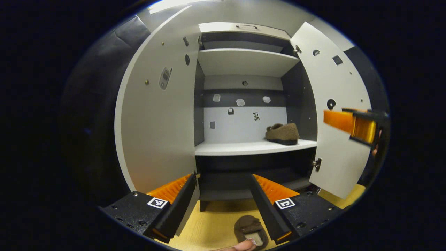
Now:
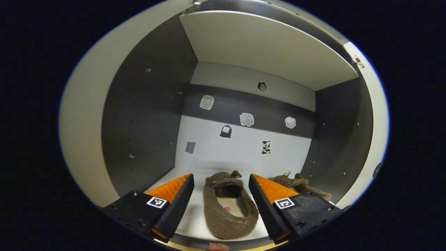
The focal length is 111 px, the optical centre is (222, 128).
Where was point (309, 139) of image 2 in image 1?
[284, 107]
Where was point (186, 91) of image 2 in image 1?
[204, 93]
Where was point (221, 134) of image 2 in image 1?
[228, 113]
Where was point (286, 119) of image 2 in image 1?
[263, 98]
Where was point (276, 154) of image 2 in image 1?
[263, 119]
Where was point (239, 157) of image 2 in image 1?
[242, 124]
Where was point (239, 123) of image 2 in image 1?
[236, 105]
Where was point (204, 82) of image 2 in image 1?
[211, 87]
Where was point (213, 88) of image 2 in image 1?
[217, 89]
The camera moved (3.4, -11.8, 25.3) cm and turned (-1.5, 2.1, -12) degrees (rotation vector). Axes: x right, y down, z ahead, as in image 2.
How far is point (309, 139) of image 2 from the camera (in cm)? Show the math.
In image 1: (284, 107)
Lens distortion: too large to triangulate
Depth by eye ≈ 31.6 cm
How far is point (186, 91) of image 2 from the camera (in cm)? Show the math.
In image 1: (204, 93)
Lens distortion: too large to triangulate
Depth by eye ≈ 30.1 cm
